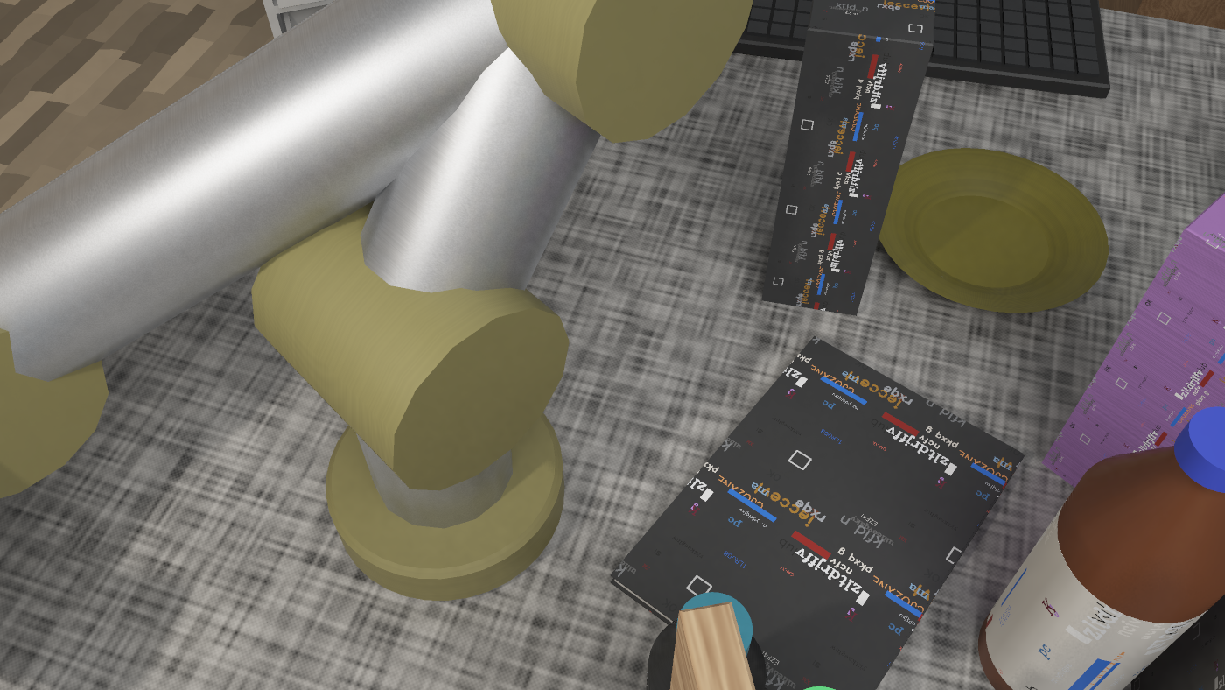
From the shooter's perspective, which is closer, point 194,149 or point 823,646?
point 194,149

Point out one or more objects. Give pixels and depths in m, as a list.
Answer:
- plate (993, 231): 0.741 m

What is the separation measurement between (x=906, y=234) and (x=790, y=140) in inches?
6.99

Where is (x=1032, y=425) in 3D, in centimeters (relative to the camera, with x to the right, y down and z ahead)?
(25.9, 5.0, 64.4)

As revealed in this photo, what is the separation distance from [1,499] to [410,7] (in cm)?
41.6

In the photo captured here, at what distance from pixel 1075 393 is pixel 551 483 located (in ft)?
1.11

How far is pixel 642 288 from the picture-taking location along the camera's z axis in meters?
0.71

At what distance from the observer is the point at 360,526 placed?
0.56 m

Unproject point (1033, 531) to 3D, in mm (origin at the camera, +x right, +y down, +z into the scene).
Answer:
(242, 107, 599)

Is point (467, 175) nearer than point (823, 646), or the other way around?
point (467, 175)

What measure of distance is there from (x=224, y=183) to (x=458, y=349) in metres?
0.12

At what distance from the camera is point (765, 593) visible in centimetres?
56.6

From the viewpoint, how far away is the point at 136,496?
0.61 meters

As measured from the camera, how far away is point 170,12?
234.4 centimetres

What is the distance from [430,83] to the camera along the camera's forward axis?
0.41 meters

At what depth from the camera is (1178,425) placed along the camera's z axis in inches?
20.95

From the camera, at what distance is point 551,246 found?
73.9 centimetres

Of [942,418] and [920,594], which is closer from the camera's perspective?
[920,594]
